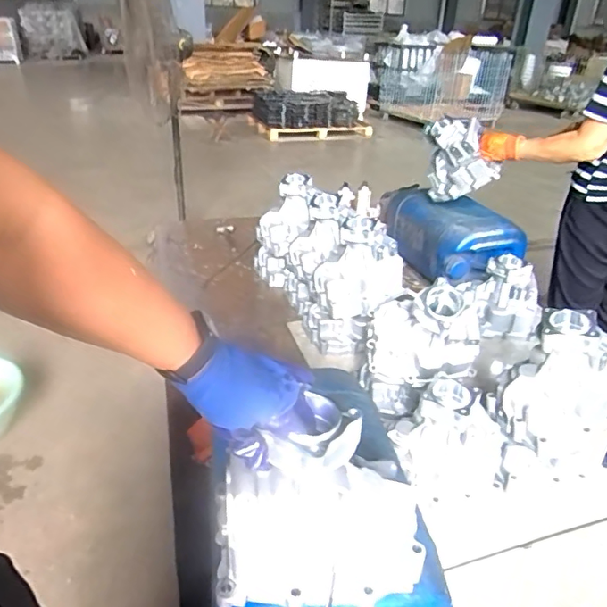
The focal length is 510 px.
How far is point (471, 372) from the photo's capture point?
1105 mm

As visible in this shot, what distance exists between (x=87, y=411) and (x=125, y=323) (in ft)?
5.289

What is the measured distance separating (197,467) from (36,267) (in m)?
0.774

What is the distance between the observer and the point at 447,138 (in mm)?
1526

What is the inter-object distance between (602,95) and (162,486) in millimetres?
1576

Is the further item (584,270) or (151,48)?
(151,48)

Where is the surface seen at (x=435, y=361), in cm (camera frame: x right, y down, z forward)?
(27.5, 12.2, 106.0)

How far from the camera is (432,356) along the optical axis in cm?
106.7

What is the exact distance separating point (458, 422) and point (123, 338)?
674 millimetres

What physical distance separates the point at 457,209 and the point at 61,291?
1589 mm

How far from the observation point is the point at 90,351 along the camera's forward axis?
1.928 metres

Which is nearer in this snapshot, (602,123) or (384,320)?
(384,320)

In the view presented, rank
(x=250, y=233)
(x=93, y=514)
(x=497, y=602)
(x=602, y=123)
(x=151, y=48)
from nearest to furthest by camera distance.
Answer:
(x=497, y=602), (x=602, y=123), (x=93, y=514), (x=250, y=233), (x=151, y=48)

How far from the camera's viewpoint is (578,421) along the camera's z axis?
0.901 meters

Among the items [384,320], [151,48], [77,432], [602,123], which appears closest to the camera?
[384,320]

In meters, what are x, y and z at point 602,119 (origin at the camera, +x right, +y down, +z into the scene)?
(0.756, -0.466, 1.284)

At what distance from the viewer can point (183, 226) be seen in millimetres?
2098

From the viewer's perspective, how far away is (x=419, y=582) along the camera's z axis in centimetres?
57.9

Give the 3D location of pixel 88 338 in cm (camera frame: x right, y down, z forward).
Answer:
(-16.0, 2.6, 37.9)

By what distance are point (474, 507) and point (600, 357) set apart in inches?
13.81

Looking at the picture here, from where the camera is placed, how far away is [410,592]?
0.564 metres

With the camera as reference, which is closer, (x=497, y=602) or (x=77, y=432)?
(x=497, y=602)

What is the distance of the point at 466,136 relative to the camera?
1.507 metres
